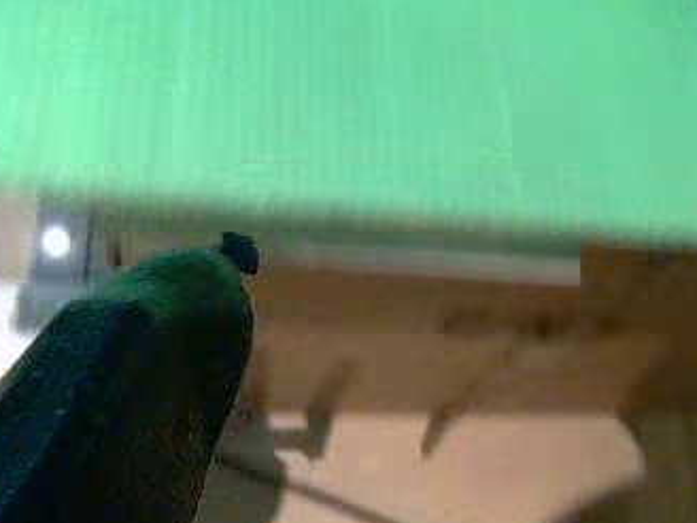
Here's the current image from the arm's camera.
Of the surface at (x=485, y=37) and the surface at (x=311, y=517), the one with the larger depth is the surface at (x=311, y=517).
Of the surface at (x=681, y=73) and the surface at (x=113, y=479), the one with the larger depth is the surface at (x=681, y=73).
In camera coordinates, the surface at (x=547, y=190) has a depth of 17 centimetres.
